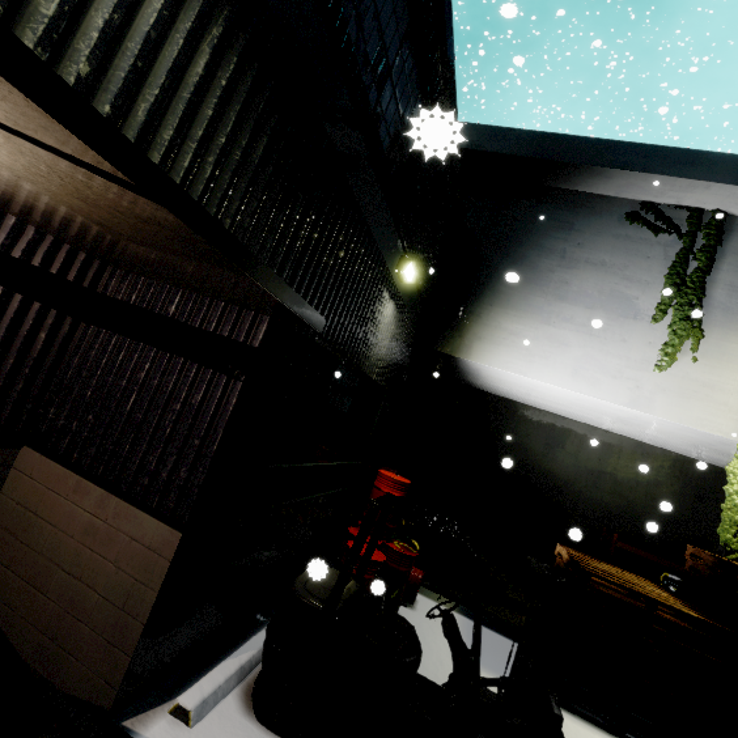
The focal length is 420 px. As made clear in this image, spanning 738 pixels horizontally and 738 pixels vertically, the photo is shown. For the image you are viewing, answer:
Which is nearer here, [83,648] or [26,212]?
[26,212]

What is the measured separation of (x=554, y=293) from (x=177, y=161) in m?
9.67

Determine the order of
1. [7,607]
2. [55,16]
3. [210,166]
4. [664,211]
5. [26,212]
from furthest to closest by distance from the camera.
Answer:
[664,211]
[7,607]
[26,212]
[210,166]
[55,16]

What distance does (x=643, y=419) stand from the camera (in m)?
9.84

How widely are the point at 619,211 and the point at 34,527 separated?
40.3 feet

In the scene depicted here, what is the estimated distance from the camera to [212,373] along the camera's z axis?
3646 millimetres

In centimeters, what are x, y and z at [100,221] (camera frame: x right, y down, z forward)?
(-156, -86, 235)

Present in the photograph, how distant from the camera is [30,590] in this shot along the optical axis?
365cm

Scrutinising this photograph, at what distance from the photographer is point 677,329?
9.30m

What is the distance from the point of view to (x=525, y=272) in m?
10.4

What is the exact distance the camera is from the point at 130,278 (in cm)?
408

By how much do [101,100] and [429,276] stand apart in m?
7.42

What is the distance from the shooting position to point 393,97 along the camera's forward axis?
479cm

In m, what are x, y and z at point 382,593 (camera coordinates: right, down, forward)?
(0.13, 2.12, 4.09)

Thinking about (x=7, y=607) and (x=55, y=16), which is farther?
(x=7, y=607)

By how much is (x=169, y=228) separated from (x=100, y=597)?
3.22 m

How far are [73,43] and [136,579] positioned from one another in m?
3.59

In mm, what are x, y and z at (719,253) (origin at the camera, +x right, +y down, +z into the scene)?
(7845, -2630, 9455)

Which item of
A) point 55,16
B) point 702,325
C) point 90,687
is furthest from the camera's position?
point 702,325

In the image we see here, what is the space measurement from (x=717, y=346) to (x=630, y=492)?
17.3 ft

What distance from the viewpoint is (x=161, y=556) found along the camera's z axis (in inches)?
135

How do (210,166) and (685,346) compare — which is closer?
(210,166)
